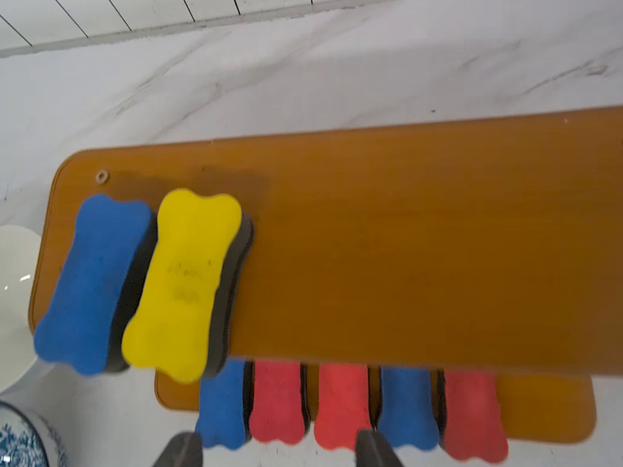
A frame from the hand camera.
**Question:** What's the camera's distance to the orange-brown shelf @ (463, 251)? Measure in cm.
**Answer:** approximately 16.7 centimetres

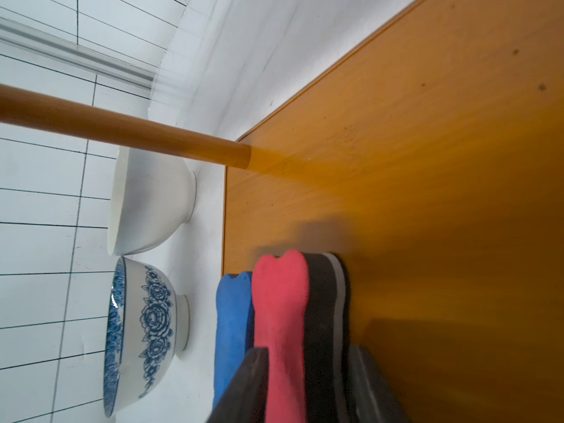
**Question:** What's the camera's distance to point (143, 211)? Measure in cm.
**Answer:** approximately 25.9 centimetres

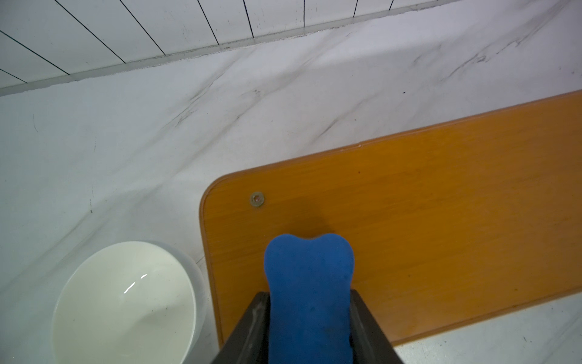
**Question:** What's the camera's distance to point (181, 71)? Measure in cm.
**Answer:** approximately 26.9 centimetres

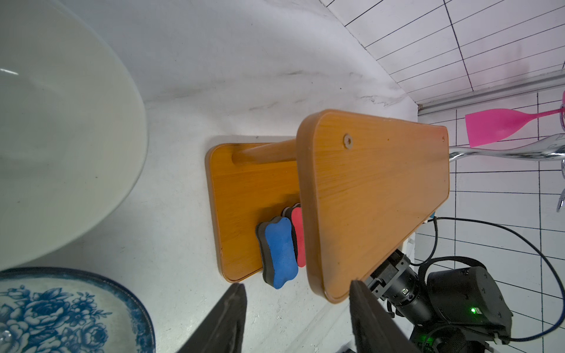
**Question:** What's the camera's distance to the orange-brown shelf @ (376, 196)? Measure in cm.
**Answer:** approximately 13.7 centimetres

